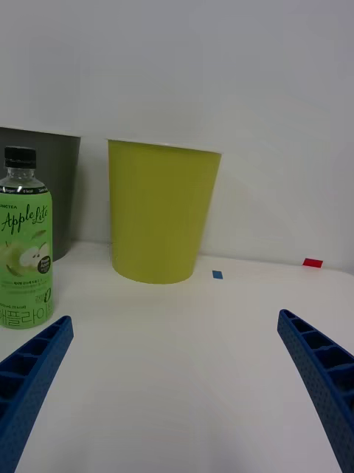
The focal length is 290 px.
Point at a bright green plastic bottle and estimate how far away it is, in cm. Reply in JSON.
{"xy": [24, 250], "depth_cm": 31.1}
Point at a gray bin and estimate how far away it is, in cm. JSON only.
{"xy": [62, 185], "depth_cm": 49.7}
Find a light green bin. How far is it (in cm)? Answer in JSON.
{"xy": [161, 210], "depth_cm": 45.2}
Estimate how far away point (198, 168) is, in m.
0.439
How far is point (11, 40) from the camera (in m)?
0.523
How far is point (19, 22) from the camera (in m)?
0.514
